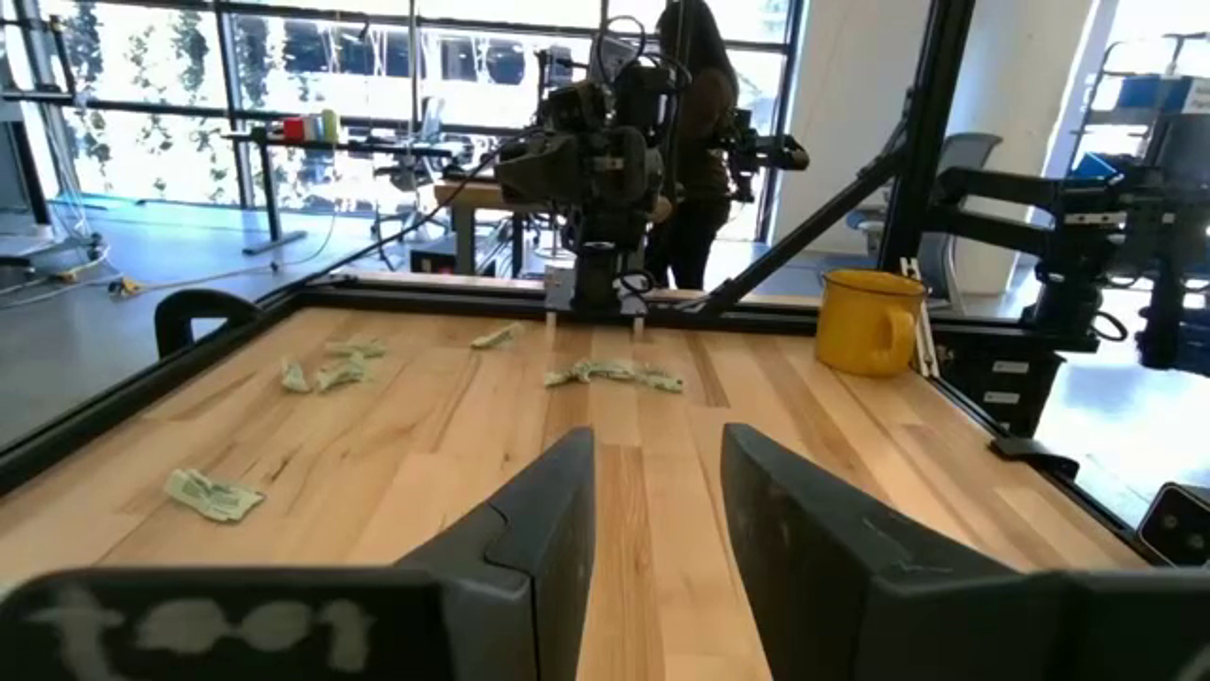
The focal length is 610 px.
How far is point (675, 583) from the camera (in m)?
0.35
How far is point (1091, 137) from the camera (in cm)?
366.2
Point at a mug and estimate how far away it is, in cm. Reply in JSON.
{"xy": [872, 299], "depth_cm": 62.8}
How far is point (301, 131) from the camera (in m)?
3.71
